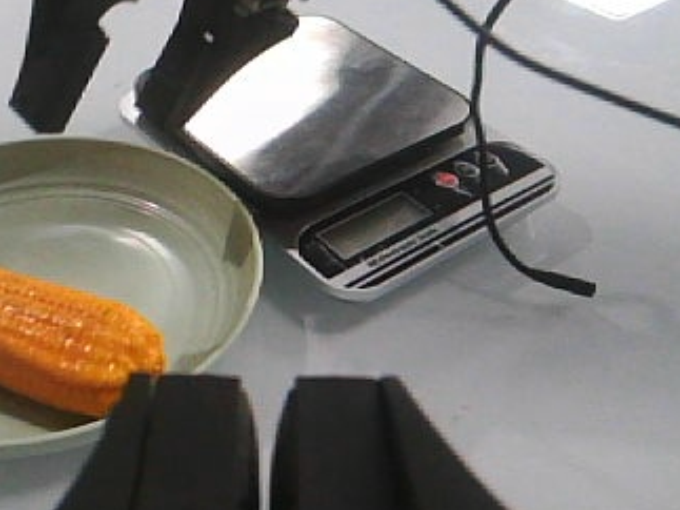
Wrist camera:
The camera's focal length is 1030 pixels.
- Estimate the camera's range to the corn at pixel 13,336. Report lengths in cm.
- Approximately 38.7 centimeters
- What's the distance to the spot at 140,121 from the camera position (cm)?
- Approximately 53.8 centimeters
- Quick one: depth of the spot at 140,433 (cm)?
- Approximately 9.8 centimeters
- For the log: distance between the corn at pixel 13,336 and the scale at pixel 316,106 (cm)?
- Approximately 20.9 centimeters
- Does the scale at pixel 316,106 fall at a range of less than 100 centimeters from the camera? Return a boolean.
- True
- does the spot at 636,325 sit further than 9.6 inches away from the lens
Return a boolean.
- True
